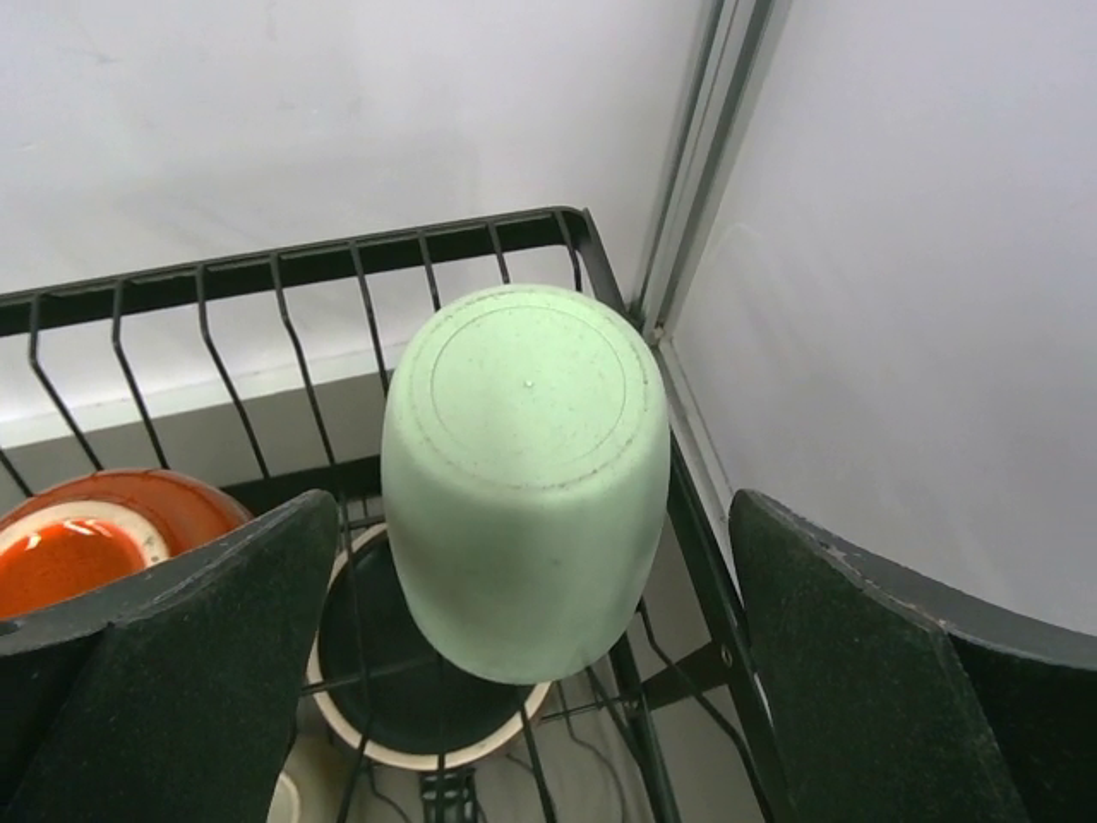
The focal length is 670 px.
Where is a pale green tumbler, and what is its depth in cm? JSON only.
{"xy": [527, 438], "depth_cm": 11.5}
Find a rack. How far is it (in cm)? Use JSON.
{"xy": [276, 273], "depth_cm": 19.9}
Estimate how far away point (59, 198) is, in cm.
32.6
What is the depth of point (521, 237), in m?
0.217
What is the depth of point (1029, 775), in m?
0.060
